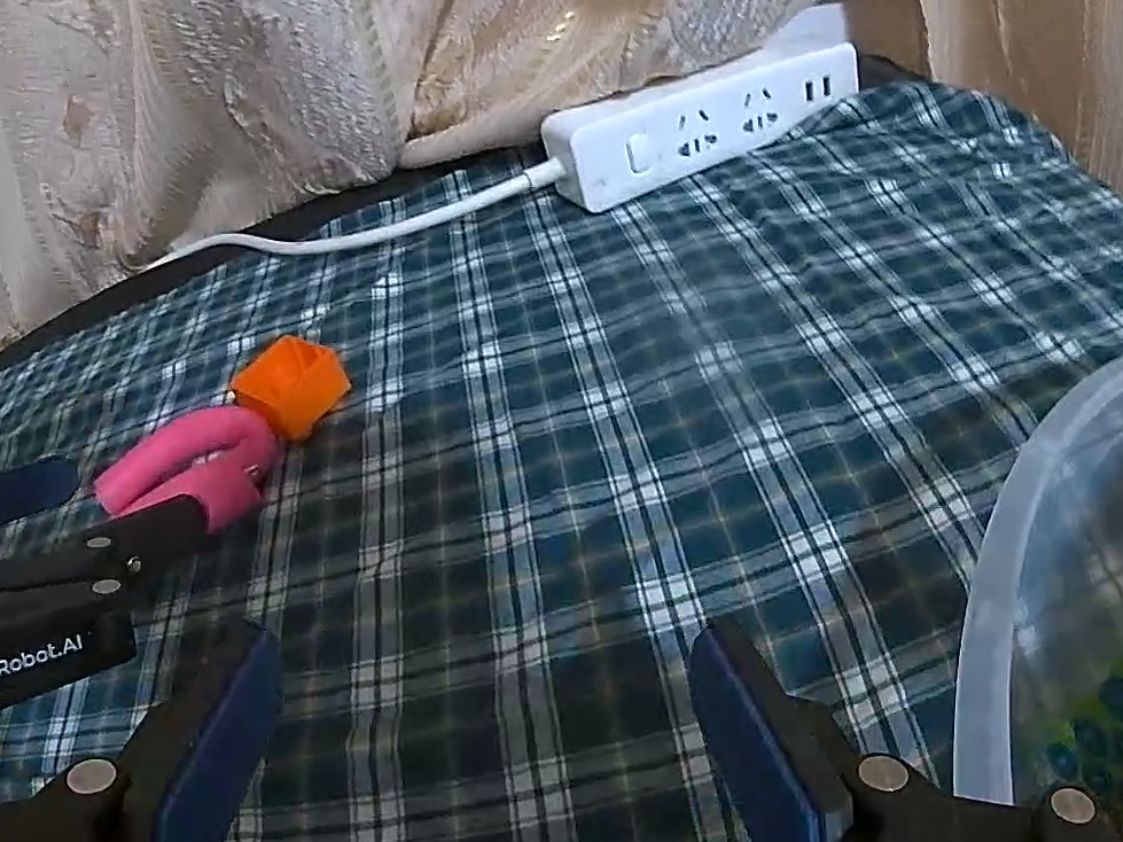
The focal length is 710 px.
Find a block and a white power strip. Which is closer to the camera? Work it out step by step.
Block: at (294, 384), depth ≈ 24.3 cm
White power strip: at (701, 126), depth ≈ 30.2 cm
Compare the depths: 24.3 < 30.2
Closer: block
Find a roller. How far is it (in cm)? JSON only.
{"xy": [190, 482], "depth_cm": 21.4}
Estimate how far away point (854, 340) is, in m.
0.208
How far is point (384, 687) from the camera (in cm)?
17.0
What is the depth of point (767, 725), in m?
0.082
